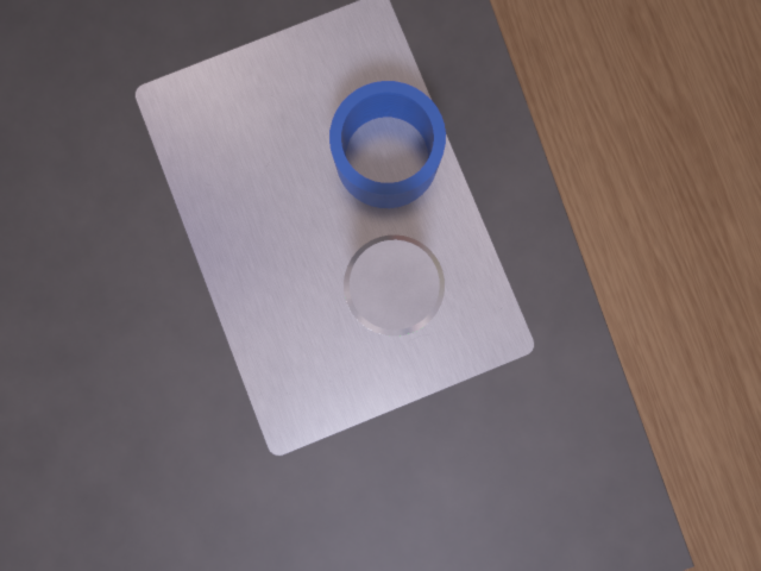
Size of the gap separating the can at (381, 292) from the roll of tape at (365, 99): 4.5 cm
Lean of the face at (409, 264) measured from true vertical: 90 degrees
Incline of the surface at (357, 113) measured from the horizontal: 89 degrees
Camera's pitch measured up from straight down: 4 degrees
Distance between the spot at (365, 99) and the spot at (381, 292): 18.1 cm
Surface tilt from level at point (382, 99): 90 degrees
